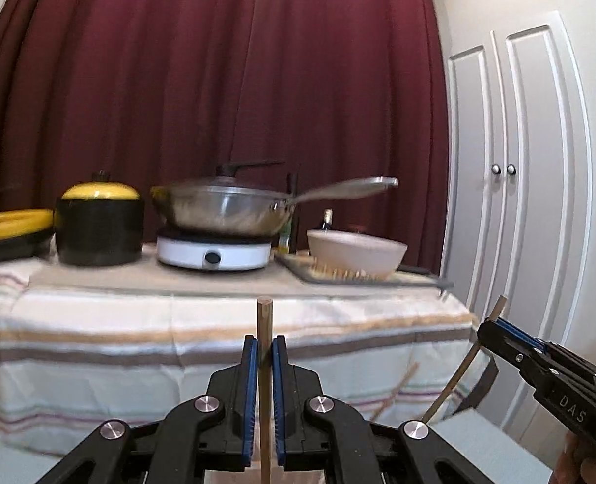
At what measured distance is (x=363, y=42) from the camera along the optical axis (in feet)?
3.235

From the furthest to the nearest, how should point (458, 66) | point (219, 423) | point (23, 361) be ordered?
1. point (458, 66)
2. point (23, 361)
3. point (219, 423)

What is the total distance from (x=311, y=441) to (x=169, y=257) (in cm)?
55.5

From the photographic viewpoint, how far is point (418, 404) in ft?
1.884

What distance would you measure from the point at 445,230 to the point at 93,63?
138.5cm

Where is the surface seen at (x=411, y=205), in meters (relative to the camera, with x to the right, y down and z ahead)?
(0.399, -0.133, 1.004)

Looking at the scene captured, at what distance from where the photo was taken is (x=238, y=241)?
567 millimetres

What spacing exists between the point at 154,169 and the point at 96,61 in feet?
1.499

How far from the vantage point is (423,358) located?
0.571 meters

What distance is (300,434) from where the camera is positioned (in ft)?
0.225

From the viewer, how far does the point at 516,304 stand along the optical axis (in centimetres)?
80.1

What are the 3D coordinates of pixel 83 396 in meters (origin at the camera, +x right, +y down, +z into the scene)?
(-0.361, 0.258, 0.368)

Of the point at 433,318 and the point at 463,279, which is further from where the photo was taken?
the point at 463,279

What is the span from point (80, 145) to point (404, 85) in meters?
1.140

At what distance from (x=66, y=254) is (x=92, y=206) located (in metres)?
0.126

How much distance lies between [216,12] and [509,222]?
1.233 m

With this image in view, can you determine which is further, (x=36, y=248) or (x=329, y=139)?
(x=329, y=139)

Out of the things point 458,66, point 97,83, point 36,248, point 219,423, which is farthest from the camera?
point 458,66

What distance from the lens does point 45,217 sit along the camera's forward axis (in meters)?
0.516

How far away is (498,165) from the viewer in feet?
2.923

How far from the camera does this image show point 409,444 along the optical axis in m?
0.060

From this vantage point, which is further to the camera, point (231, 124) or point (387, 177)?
point (387, 177)

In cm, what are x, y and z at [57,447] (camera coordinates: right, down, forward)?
(-46.0, 39.3, 34.1)
